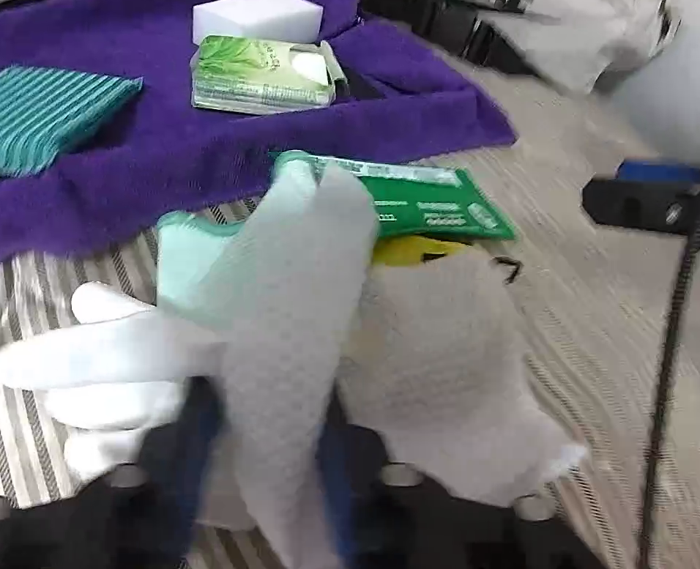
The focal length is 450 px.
the spot at 451,1 rearward offset from the white textured cloth located at 283,354 - 0.250 m.
the spot at 468,12 rearward offset from the spot at 112,63 - 0.112 m.
the spot at 609,244 rearward offset from the spot at 391,553 - 0.194 m.
d(the spot at 448,222, the spot at 468,12) - 0.268 m.
distance camera to the spot at 260,463 - 0.105 m.
